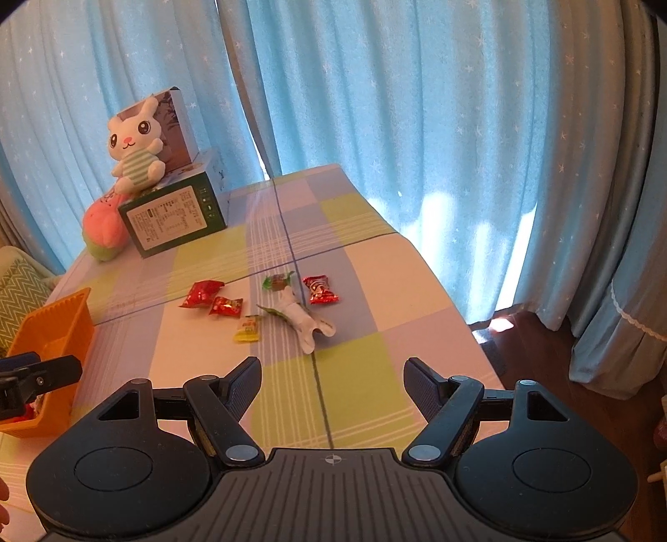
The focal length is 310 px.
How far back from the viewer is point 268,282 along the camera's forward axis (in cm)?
42.7

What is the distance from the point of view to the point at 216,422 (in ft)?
0.219

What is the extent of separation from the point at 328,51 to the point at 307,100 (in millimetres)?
158

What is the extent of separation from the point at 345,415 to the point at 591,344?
1.137 m

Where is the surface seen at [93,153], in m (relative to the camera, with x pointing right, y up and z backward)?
(-0.794, 0.449, -0.736)

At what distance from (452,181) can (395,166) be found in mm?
182

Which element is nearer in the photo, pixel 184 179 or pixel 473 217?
pixel 184 179

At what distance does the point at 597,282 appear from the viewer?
872 mm

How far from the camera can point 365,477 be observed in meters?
0.051

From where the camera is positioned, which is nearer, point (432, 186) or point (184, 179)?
point (184, 179)

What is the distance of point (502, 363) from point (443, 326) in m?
0.973

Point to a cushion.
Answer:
(20, 287)

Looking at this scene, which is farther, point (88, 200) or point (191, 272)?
point (88, 200)

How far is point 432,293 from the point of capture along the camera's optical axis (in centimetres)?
37.6

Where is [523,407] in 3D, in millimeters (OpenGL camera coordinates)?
(50, -31, -66)

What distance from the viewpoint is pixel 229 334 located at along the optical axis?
381 mm

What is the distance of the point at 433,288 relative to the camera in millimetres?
383

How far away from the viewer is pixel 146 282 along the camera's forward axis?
0.509 meters
